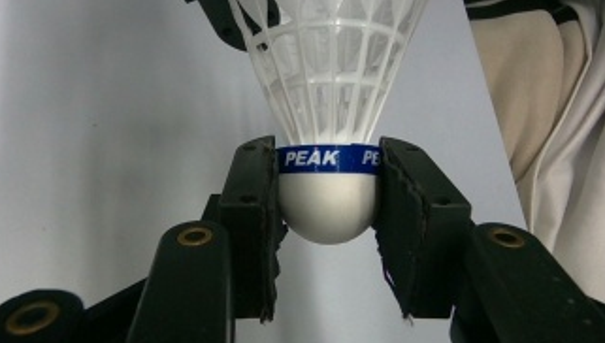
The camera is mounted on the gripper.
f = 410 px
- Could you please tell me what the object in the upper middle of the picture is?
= It is a white shuttlecock with a blue band.
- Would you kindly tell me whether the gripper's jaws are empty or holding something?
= Holding something
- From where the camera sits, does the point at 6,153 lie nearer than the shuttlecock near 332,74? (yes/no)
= no
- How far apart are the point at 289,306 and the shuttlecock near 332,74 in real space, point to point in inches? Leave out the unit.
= 4.9
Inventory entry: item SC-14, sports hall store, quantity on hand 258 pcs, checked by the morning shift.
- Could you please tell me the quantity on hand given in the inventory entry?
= 258 pcs
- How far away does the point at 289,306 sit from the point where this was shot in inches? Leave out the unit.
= 7.0
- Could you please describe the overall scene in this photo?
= Two dark gripper jaws are holding a white plastic shuttlecock by its rounded base, which has a blue band marked PEAK. Behind it is a plain pale grey surface, with some cream and beige material with a dark edge at the right.
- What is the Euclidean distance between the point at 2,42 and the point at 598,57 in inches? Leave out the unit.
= 13.6
